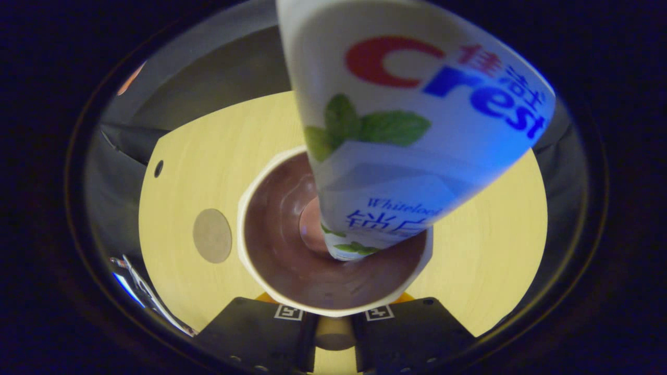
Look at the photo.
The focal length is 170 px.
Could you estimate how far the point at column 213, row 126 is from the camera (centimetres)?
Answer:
The distance between the camera and the point at column 213, row 126 comes out to 23.8 cm.
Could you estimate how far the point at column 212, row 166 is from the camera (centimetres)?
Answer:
The distance between the camera and the point at column 212, row 166 comes out to 22.0 cm.
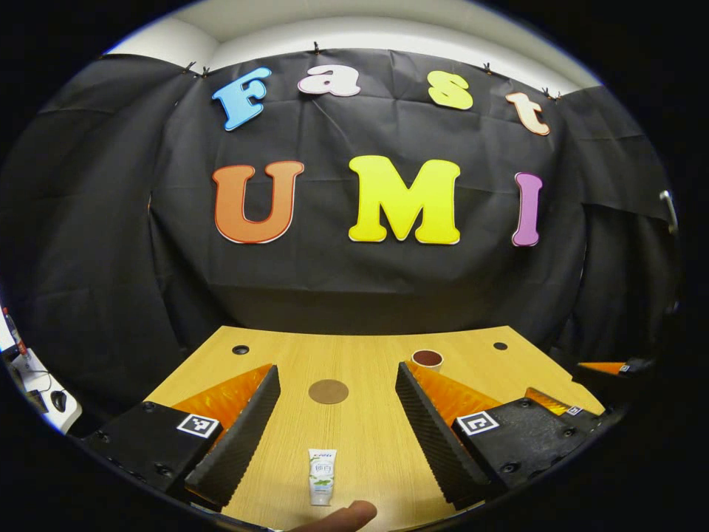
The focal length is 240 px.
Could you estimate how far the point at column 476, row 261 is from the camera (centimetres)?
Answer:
The distance between the camera and the point at column 476, row 261 comes out to 78.4 cm.
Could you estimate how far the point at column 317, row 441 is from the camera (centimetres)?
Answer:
The distance between the camera and the point at column 317, row 441 comes out to 30.1 cm.
